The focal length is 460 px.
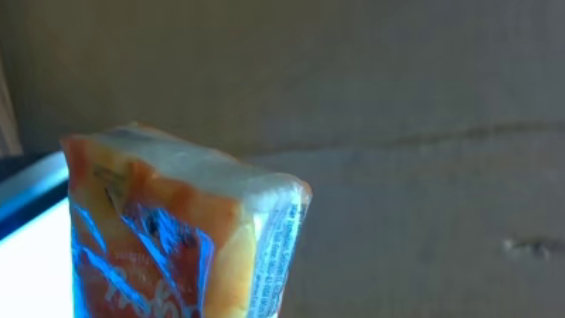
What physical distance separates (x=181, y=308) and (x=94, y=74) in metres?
0.166

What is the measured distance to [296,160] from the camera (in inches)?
7.90

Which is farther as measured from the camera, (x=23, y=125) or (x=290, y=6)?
(x=23, y=125)

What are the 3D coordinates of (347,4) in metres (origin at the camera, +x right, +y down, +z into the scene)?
(0.024, -0.059, 0.186)

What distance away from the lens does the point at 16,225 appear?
0.118m

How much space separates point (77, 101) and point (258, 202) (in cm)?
17.6

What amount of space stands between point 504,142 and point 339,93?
63 millimetres

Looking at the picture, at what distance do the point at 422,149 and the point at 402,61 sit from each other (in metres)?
0.034

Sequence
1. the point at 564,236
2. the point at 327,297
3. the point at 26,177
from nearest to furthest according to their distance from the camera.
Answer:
the point at 26,177 < the point at 564,236 < the point at 327,297

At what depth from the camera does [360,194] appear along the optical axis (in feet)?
0.643

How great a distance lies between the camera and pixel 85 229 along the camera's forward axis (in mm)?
99

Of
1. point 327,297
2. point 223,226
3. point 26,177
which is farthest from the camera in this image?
point 327,297

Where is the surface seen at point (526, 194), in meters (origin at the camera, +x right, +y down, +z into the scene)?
(0.088, 0.013, 0.180)

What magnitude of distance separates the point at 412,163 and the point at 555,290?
0.070 meters

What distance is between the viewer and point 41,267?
126 mm

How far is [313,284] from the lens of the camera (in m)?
0.208

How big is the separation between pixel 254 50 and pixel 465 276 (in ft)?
0.414

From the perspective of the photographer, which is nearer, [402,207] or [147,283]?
[147,283]

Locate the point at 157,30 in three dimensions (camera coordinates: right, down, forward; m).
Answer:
(-0.057, -0.059, 0.208)

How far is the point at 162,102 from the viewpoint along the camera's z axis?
0.699 feet

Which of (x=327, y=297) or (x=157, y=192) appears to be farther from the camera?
(x=327, y=297)

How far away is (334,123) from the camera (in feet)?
0.637

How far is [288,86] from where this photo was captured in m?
0.197
